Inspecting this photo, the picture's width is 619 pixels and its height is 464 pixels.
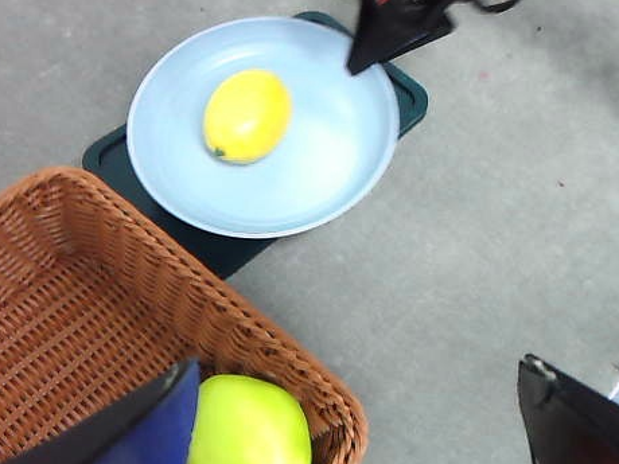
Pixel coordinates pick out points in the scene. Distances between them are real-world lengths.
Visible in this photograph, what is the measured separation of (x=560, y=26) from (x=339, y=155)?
28.3cm

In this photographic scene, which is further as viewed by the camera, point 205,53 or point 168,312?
point 205,53

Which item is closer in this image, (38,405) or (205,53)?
(38,405)

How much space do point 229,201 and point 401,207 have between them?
5.48 inches

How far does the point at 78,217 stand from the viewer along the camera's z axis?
0.449 metres

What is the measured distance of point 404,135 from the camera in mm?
537

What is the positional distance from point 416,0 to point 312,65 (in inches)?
5.01

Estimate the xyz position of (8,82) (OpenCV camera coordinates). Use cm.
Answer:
(-26.0, -13.0, 56.5)

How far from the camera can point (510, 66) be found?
1.898ft

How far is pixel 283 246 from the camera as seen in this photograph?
1.578ft

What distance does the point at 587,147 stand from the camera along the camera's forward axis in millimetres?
530

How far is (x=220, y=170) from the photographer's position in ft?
1.669

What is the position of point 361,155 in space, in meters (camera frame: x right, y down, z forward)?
(0.043, -0.063, 0.504)

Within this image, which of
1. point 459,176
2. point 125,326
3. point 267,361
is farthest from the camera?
point 459,176

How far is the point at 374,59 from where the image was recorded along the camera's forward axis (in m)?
0.498

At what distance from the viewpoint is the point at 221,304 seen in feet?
1.278

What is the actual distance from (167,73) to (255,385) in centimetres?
30.3

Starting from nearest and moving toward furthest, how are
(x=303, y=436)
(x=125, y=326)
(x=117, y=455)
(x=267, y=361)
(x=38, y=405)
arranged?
(x=117, y=455) < (x=303, y=436) < (x=267, y=361) < (x=38, y=405) < (x=125, y=326)

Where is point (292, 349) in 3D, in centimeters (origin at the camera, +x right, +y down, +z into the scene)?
(-1.0, 7.2, 37.5)

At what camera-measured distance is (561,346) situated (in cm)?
43.7

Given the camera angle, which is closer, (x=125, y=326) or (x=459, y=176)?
(x=125, y=326)

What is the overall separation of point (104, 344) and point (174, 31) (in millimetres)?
314

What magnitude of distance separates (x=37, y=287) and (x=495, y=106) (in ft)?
1.336
